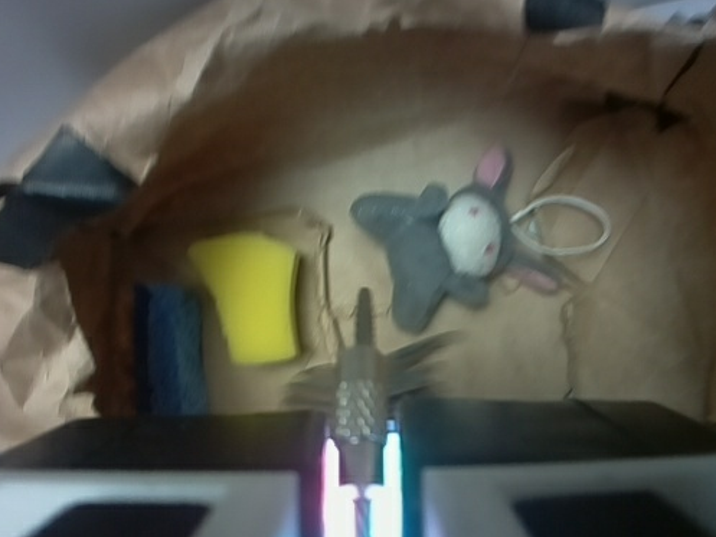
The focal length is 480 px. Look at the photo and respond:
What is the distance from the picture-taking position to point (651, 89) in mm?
152

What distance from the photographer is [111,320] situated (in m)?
0.191

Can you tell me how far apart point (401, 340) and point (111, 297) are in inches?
4.99

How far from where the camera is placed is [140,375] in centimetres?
18.8

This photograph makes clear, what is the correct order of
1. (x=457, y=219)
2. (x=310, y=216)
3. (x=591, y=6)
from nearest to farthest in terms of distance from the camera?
1. (x=591, y=6)
2. (x=457, y=219)
3. (x=310, y=216)

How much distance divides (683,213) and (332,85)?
16.0 centimetres

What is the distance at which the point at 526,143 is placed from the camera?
0.213 metres

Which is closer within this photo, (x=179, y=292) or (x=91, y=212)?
(x=91, y=212)

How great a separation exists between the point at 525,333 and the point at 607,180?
7.7cm

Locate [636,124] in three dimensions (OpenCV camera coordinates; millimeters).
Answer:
(120, -62, 202)

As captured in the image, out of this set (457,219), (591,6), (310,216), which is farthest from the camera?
(310,216)

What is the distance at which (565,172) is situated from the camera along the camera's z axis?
211mm

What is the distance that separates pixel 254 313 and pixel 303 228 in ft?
0.157

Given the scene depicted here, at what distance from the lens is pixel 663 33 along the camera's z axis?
0.105m

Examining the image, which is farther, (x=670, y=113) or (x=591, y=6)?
(x=670, y=113)

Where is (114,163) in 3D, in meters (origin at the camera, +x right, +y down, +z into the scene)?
(-0.065, -0.028, 0.124)

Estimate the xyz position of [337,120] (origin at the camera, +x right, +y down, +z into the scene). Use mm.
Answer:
(-9, -66, 211)

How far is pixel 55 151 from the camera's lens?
0.118 m

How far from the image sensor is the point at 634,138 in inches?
8.06

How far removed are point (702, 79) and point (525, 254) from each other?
94mm

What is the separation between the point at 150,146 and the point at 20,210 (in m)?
0.037

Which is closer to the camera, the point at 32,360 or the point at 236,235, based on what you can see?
the point at 32,360

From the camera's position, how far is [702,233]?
19.9 cm
